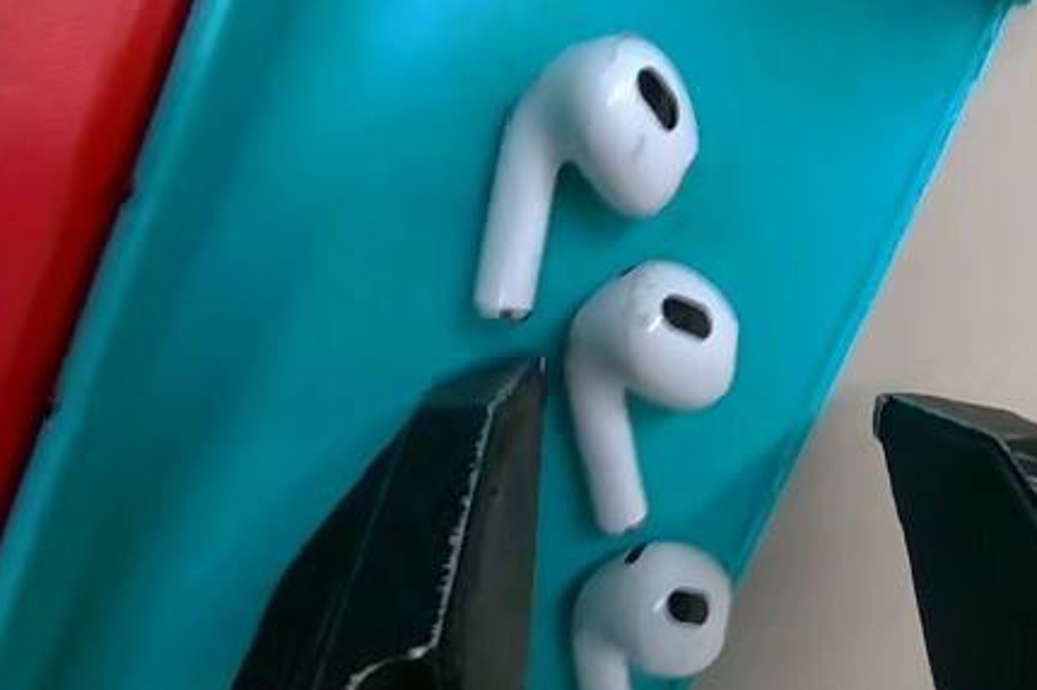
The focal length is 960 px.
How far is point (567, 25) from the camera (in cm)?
9.4
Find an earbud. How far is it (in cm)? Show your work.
Pixel: (654, 609)
Opposite edges: (578, 606), (675, 677)
Size in pixels = √((675 − 578)² + (677 − 606)²) = 120 px
True size ≈ 1.3 cm
Distance = focal length × true size / size in pixels = 960 × 1.3 / 120 = 10.4 cm
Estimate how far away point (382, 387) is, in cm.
9.6
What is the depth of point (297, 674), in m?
0.06
